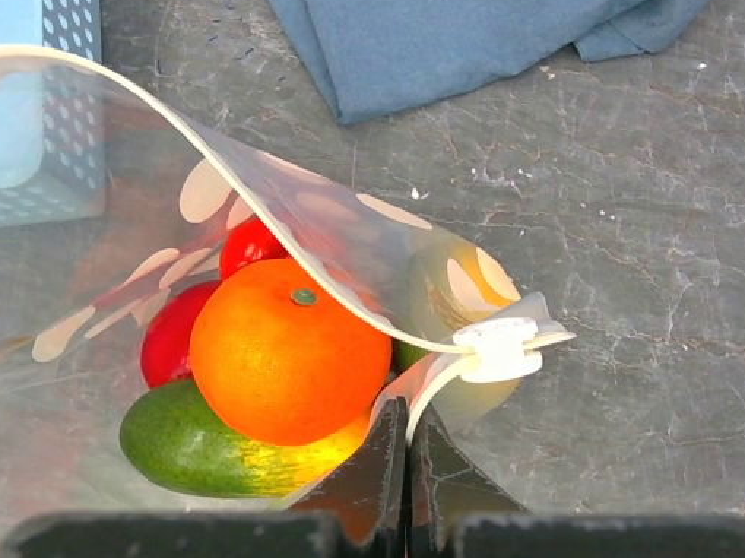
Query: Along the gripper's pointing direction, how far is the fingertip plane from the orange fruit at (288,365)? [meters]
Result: Approximately 0.039 meters.
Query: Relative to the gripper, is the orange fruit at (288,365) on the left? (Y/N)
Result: Y
